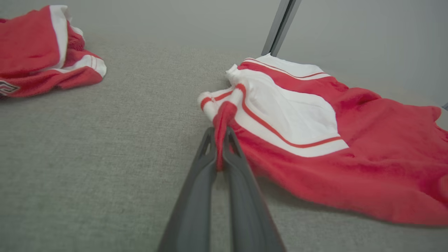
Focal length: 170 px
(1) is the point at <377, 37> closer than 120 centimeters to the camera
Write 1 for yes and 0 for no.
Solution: 1
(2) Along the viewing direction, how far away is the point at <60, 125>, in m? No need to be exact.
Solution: 0.15 meters
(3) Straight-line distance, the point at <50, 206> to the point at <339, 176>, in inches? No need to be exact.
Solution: 9 inches
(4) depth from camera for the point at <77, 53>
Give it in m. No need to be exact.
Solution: 0.21 meters
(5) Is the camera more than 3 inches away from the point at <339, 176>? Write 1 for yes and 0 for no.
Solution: 1
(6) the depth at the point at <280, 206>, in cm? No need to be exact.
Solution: 14 centimeters
